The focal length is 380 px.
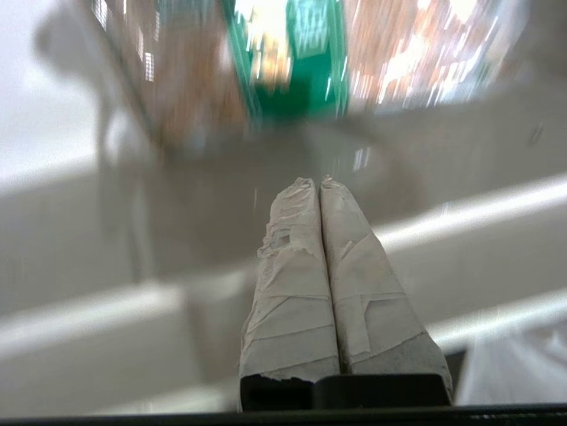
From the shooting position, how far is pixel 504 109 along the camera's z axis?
0.822ft

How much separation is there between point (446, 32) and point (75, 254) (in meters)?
0.27

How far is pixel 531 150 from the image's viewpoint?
8.63 inches

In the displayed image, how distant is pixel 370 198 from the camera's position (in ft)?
0.73

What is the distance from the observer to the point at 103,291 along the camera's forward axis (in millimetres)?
211

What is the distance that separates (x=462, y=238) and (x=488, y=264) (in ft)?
0.06

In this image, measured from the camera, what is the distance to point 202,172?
0.27 meters

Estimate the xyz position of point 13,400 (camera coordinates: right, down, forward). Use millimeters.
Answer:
(-134, 93, 187)

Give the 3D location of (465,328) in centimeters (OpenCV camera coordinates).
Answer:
(8.3, 5.3, 17.4)

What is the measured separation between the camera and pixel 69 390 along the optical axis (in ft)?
0.61

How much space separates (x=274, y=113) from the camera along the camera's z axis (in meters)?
0.26

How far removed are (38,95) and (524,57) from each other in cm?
33.5

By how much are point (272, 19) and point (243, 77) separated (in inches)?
1.52

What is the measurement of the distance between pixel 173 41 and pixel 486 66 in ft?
0.68

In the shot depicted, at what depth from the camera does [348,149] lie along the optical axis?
0.837 ft

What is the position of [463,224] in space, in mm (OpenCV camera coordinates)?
(95, 6, 201)

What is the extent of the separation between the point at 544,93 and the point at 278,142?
0.18m

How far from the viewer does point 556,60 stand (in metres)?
0.25
